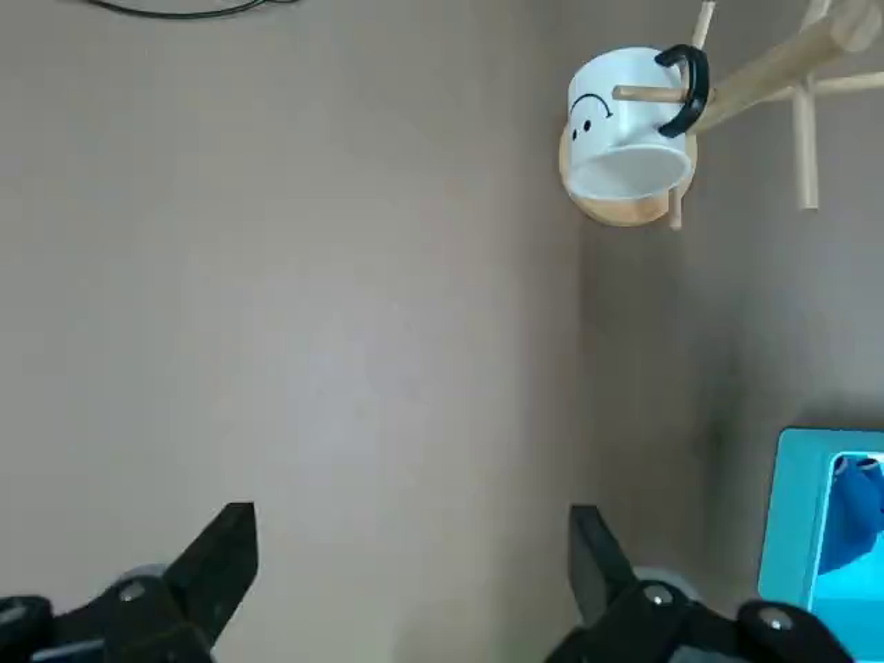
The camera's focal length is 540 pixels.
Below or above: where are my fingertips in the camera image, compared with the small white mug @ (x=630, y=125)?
below
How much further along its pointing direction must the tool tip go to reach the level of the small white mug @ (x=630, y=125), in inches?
~10.4 inches
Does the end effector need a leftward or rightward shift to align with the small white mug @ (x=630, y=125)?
right
